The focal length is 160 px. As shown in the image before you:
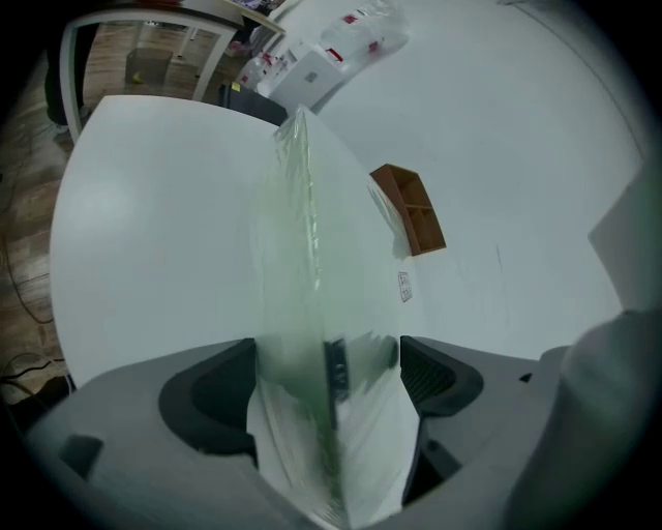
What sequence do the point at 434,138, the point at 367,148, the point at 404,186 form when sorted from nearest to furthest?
1. the point at 404,186
2. the point at 434,138
3. the point at 367,148

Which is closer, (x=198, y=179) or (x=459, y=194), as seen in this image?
(x=198, y=179)

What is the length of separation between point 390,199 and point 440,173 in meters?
0.432

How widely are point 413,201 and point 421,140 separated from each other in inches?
16.46

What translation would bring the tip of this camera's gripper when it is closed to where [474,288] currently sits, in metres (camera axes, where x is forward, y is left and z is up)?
(0.368, -0.552, -0.046)

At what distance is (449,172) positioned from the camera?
1.519 feet

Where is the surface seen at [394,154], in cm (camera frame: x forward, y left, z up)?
(57.2, -27.9, 47.1)

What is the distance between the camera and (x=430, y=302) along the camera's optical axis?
1.942 feet

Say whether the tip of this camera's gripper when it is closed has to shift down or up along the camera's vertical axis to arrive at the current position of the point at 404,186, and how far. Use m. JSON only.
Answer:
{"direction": "up", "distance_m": 0.247}

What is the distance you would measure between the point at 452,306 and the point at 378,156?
0.731 meters

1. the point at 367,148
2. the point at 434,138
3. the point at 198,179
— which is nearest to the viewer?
the point at 198,179

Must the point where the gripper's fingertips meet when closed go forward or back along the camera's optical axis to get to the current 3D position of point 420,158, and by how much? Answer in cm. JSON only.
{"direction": "forward", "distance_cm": 40.5}

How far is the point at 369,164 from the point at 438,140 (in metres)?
0.314

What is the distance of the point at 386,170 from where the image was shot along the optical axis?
27.8 centimetres

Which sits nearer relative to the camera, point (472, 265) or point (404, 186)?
point (404, 186)

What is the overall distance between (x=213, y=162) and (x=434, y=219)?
0.409m

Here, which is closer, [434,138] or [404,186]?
[404,186]

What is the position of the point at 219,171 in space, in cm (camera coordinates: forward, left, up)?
(10.0, 8.9, 7.4)

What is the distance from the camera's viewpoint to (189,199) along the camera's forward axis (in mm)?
80

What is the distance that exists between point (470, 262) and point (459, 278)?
2.99 inches

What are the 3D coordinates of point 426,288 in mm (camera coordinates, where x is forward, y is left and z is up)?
(596, -407, -107)

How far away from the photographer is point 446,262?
0.534 meters

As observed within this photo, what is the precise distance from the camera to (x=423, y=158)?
0.508 metres

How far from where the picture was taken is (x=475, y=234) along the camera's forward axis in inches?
17.80

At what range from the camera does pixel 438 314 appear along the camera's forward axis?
0.577 metres

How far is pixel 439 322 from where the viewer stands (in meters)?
0.578

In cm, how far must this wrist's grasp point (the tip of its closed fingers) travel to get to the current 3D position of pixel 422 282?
62.3
